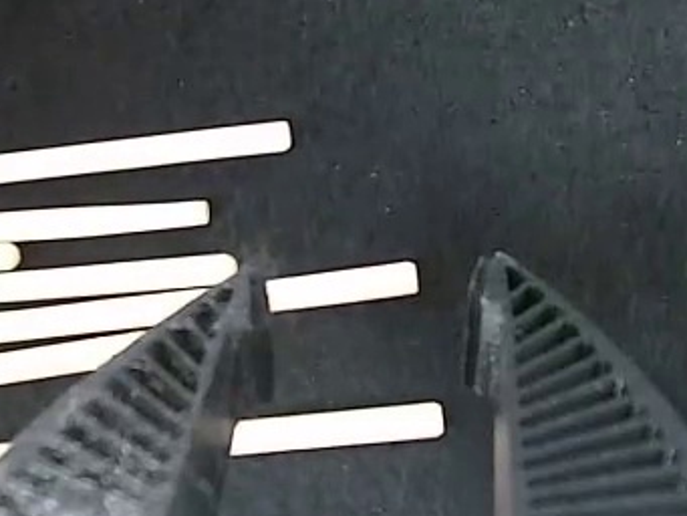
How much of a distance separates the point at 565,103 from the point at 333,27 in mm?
47

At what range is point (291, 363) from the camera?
0.17 m

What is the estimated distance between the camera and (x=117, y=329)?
0.17m

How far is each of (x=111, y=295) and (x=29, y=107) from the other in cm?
4.4

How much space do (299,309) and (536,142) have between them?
0.173 feet

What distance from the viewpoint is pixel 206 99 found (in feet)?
0.58

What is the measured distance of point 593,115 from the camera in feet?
0.54

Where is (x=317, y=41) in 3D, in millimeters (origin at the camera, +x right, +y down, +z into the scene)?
(-5, -42, 175)

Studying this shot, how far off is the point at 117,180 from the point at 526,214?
0.255 ft

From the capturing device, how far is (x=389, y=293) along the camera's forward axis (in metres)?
0.16

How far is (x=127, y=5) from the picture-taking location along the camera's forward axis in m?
0.18

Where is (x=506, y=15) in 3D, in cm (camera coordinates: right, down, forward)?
(3.1, -4.6, 17.0)

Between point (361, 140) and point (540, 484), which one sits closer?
point (540, 484)

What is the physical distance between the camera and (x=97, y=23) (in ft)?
0.60

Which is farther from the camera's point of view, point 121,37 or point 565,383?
point 121,37

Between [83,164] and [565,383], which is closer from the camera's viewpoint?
[565,383]

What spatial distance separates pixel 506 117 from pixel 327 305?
0.156 ft

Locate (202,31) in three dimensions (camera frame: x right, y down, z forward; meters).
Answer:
(-0.028, -0.045, 0.179)

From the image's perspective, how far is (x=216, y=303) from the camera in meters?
0.12

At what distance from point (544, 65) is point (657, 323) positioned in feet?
0.17

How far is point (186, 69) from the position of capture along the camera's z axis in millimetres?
178
